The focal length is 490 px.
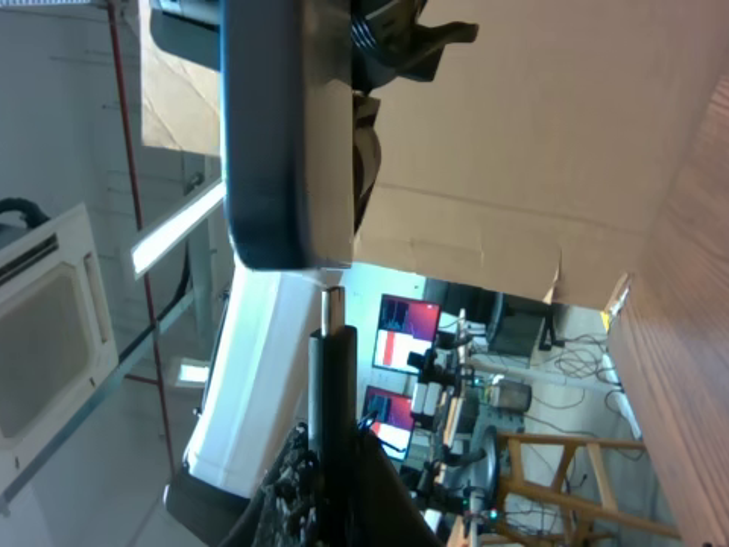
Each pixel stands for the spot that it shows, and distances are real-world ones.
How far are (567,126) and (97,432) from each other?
3.753 m

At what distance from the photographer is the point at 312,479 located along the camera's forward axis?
7.0cm

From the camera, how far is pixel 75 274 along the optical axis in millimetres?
2409

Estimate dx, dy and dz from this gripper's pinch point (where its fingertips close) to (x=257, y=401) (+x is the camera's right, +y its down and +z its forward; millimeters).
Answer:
(-61, 43, 202)

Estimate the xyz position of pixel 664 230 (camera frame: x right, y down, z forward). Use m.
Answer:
(0.428, -0.062, 0.714)

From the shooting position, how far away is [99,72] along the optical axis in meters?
2.945

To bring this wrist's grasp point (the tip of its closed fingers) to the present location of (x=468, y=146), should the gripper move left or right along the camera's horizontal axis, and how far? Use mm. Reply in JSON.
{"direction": "right", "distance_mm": 160}

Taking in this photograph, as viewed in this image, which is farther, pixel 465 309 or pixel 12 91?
pixel 465 309

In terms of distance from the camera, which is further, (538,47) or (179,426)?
(179,426)

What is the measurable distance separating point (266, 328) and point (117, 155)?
3428 mm

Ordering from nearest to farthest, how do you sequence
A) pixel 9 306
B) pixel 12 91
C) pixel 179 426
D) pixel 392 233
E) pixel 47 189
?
1. pixel 392 233
2. pixel 9 306
3. pixel 12 91
4. pixel 47 189
5. pixel 179 426

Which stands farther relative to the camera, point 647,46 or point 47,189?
point 47,189

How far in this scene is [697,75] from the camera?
0.659 metres

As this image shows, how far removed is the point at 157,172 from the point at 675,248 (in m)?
3.464

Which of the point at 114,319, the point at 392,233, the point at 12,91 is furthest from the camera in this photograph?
the point at 114,319

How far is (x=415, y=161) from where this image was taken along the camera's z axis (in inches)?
30.34

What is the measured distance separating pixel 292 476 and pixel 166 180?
12.686 feet

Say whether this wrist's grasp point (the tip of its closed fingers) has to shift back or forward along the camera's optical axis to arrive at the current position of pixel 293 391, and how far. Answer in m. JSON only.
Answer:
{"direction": "forward", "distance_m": 0.200}

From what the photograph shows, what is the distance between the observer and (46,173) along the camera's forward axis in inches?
105.70

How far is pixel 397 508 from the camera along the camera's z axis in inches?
2.48

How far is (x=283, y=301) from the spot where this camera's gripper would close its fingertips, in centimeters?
18.0

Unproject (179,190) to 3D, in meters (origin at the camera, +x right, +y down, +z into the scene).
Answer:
(-1.421, -0.637, 3.736)

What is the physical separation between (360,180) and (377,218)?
584mm

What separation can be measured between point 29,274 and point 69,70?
1.320 meters

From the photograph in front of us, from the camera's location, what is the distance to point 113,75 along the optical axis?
3041 mm

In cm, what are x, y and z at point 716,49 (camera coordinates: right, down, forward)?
(45.2, -28.8, 64.4)

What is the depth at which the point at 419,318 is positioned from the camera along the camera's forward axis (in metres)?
3.595
